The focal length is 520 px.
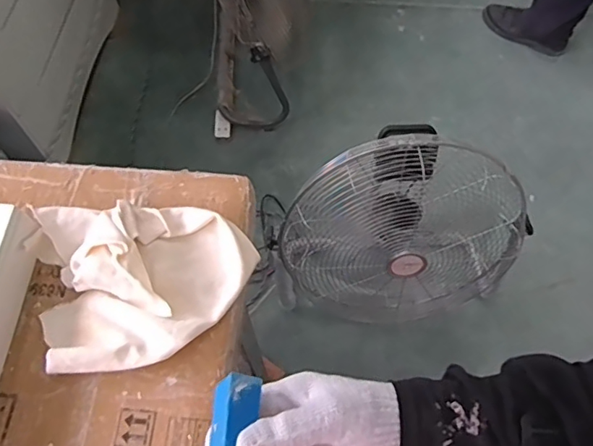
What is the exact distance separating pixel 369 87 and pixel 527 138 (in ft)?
1.57

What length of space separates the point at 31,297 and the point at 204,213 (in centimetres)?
18.7

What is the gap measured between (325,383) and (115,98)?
4.805 feet

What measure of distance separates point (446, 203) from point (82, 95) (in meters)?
1.05

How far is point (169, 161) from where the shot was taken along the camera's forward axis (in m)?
1.47

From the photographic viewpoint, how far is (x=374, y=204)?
3.520 ft

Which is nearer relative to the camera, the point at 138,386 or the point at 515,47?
the point at 138,386

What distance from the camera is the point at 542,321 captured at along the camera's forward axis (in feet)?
4.11

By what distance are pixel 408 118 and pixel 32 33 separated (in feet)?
3.31

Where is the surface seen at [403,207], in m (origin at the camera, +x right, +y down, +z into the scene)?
(0.226, -0.033, 1.098)

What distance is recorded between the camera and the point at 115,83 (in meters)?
1.62

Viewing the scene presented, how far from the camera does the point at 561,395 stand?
0.33m

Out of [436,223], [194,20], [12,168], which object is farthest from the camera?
[194,20]

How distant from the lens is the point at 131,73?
168.3 cm

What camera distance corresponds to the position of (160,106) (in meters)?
1.53

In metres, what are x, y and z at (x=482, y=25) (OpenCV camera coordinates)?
(0.598, -0.633, 1.679)

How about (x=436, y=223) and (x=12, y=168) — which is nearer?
(x=12, y=168)

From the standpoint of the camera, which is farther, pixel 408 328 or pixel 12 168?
pixel 408 328

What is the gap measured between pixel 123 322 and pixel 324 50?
1.36 meters

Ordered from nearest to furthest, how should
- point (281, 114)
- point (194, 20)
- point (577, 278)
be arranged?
point (577, 278) < point (281, 114) < point (194, 20)

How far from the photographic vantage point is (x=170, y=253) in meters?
0.52

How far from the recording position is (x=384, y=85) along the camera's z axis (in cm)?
159.8

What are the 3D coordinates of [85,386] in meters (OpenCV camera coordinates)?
(-0.192, 0.149, 0.476)
